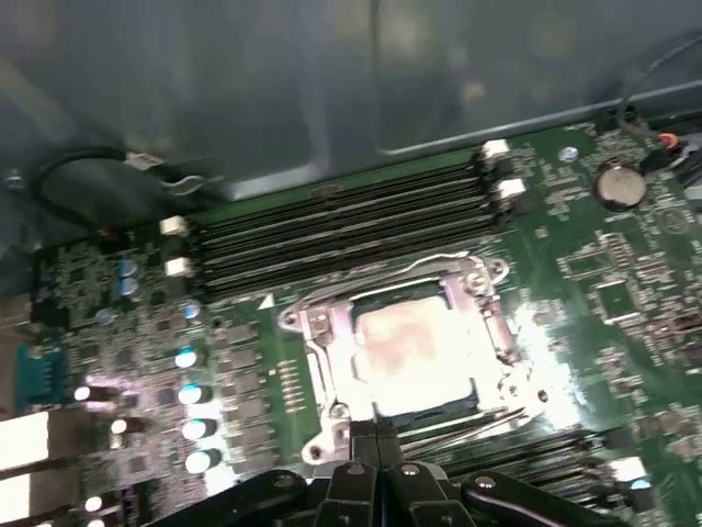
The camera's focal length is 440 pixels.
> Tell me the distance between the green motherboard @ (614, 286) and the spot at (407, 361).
Roughly 9.8 cm
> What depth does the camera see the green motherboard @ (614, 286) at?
Roughly 18.8 cm
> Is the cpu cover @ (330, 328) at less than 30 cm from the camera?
Yes
